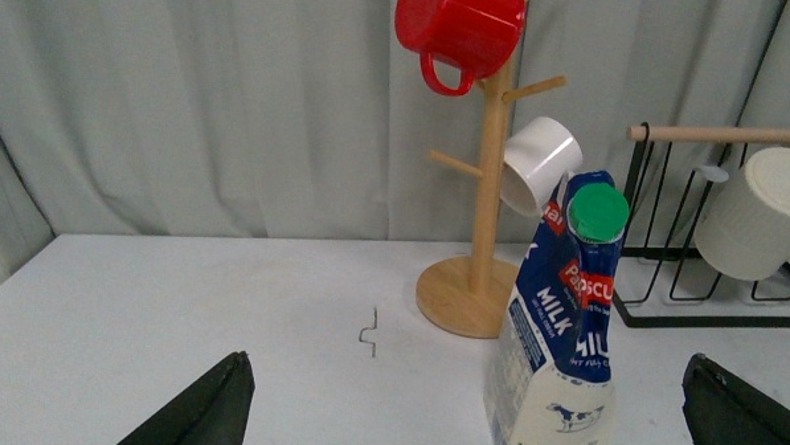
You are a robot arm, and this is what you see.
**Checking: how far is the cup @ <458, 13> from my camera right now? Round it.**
About 14in.

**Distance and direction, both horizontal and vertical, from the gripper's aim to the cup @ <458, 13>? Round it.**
Jog 1in right and 1in up.

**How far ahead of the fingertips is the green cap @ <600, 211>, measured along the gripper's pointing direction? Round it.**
It's 7in.

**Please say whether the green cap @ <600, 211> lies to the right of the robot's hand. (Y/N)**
Y

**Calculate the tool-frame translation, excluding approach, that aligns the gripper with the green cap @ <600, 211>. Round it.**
You'd move 4in right and 2in down.

